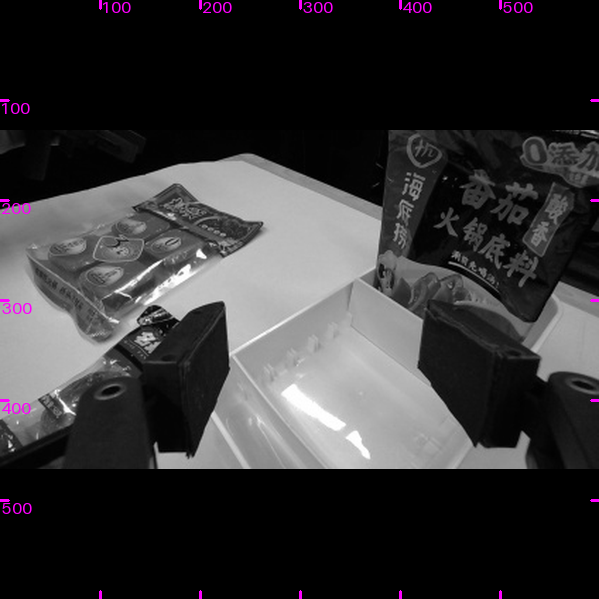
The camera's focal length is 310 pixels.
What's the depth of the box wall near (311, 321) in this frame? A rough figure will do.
266 millimeters.
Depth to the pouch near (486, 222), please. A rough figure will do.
183 millimeters.
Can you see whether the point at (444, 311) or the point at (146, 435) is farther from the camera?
The point at (444, 311).
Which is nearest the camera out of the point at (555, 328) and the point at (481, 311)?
The point at (481, 311).
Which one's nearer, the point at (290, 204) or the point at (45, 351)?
The point at (45, 351).
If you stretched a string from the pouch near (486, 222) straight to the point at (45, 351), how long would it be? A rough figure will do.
373 millimeters.
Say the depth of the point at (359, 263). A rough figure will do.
392 millimeters.
